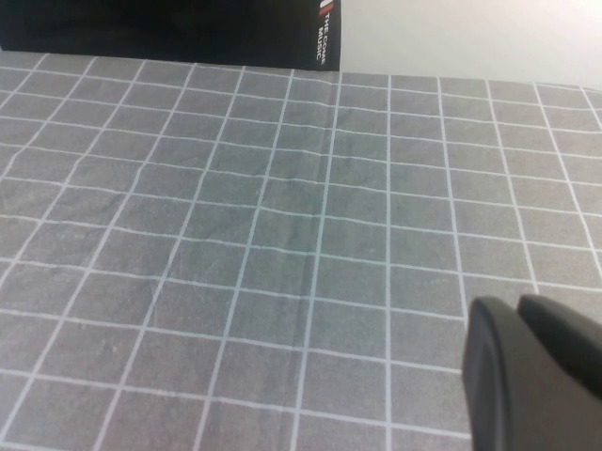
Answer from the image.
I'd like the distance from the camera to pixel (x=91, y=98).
551 millimeters

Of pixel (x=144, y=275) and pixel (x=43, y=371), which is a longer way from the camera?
pixel (x=144, y=275)

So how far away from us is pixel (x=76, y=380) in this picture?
327 millimeters

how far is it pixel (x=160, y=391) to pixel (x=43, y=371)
68 millimeters

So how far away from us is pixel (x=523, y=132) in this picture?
576 millimeters

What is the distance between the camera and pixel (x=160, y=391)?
327 millimeters

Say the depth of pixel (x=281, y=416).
323 millimeters

